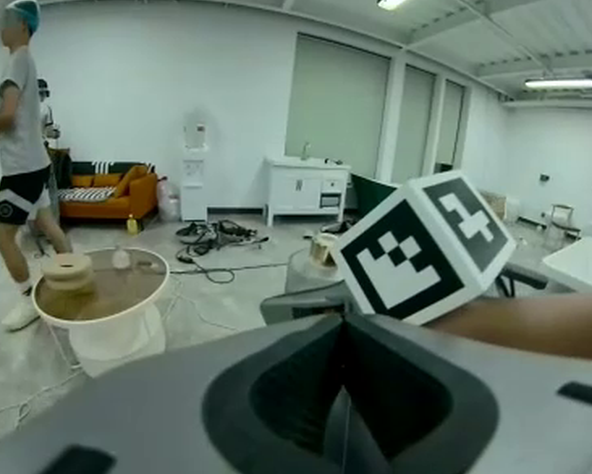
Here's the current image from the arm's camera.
Q: Which is nearer to the camera, would you say: pixel (x=136, y=191) or pixel (x=367, y=164)?
A: Pixel (x=136, y=191), I think.
Q: In the actual world, pixel (x=345, y=26) is how far from pixel (x=243, y=110) in m? A rough figure will do.
A: That's roughly 1.6 m.
Q: Straight-line distance, pixel (x=291, y=68) to pixel (x=367, y=164) in m? A rough figure will do.
A: It comes to 1.6 m.
Q: Depth to pixel (x=345, y=26), please. Answer in m. A rough figure will do.
A: Close to 2.2 m.
Q: Give me the depth of pixel (x=291, y=68). Answer in m. A rough figure will do.
A: 2.4 m, roughly.
